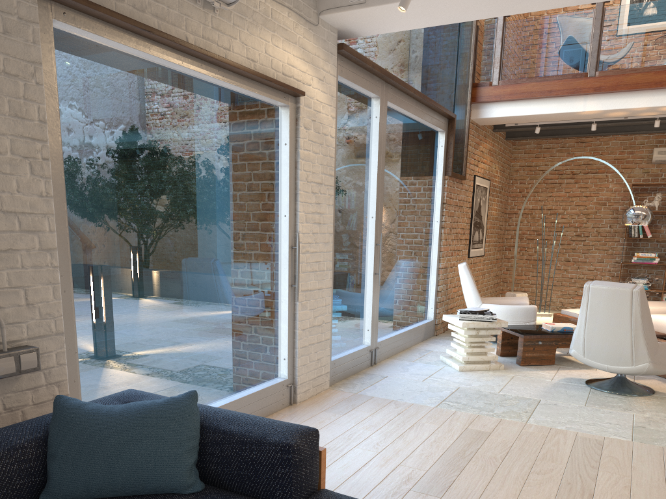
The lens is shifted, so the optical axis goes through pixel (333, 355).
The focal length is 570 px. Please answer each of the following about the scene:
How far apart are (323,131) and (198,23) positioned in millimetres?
1445

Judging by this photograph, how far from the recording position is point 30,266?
7.84 ft

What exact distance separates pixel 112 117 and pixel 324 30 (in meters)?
2.14

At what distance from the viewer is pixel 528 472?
335 cm

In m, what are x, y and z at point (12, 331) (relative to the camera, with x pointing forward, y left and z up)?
(2.35, 1.33, 0.10)

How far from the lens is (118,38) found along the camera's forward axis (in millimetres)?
2670

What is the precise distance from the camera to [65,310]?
2.60 m

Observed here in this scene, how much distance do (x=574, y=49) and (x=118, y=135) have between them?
6.35 meters

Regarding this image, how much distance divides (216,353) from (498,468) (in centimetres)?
190

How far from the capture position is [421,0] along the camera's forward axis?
375cm

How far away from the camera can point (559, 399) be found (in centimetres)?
483

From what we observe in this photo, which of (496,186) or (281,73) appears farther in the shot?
(496,186)

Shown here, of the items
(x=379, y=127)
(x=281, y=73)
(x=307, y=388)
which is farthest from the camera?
(x=379, y=127)

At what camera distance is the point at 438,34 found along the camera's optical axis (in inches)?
271

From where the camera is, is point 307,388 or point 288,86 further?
point 307,388

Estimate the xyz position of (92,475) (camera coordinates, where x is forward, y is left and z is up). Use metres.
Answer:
(1.97, 0.84, -0.42)

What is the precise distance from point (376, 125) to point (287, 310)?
2193mm

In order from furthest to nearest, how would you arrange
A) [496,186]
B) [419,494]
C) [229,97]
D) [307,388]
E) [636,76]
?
[496,186] → [636,76] → [307,388] → [229,97] → [419,494]

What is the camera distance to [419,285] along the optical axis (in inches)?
275

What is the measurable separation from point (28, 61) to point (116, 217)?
777 mm

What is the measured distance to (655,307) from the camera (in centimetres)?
724

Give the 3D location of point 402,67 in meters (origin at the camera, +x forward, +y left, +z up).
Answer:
(6.94, -0.85, 3.52)

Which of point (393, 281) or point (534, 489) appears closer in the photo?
point (534, 489)
